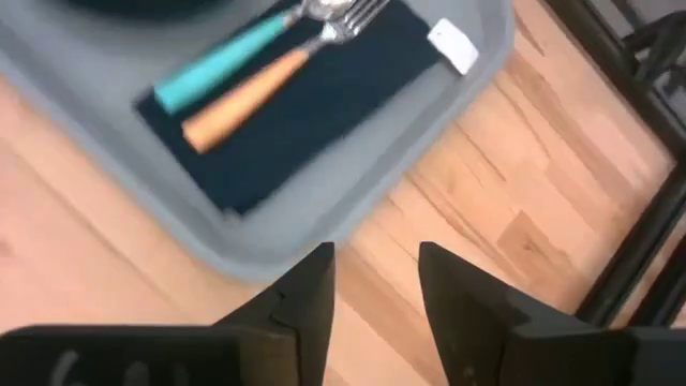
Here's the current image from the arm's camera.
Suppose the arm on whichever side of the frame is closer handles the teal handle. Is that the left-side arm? Yes
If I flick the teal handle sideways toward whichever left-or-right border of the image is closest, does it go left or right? Left
